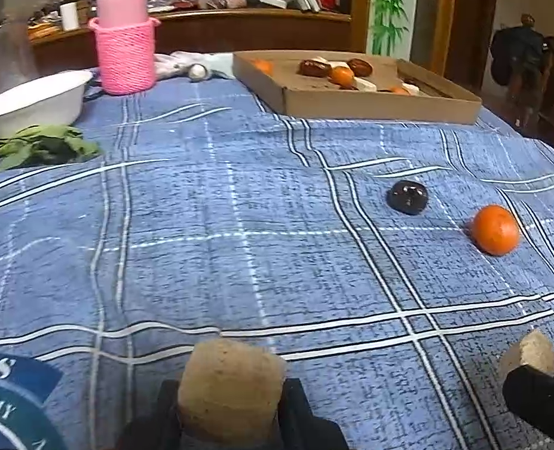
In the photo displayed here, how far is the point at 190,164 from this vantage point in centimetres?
25.9

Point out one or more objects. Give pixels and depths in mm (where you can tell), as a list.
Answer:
- tan sponge block (231, 388): 94 mm
- dark round fruit (408, 195): 245 mm
- white bowl (34, 100)
- brown cardboard tray (358, 100): 379 mm
- pink knitted cup (122, 54): 414 mm

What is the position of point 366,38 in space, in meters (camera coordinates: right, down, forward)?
(0.246, -0.504, 0.874)

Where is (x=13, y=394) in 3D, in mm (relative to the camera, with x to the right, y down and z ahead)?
(-116, 70, 118)

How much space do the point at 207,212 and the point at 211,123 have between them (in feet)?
0.507

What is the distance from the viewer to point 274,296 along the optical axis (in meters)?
0.180

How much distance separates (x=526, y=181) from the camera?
1.073ft

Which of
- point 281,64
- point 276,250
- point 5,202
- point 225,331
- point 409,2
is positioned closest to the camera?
point 225,331

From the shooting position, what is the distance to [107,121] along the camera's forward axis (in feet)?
1.208

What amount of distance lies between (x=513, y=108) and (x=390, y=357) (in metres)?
3.527

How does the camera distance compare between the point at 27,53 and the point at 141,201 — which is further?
the point at 27,53

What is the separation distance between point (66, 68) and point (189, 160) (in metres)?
0.762

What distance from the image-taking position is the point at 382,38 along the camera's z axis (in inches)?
39.38

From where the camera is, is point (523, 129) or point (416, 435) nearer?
point (416, 435)

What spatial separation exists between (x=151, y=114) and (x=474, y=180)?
0.328 metres

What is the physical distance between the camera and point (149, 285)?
0.582 ft

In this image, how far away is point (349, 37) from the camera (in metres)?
0.862

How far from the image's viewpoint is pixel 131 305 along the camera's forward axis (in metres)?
0.165
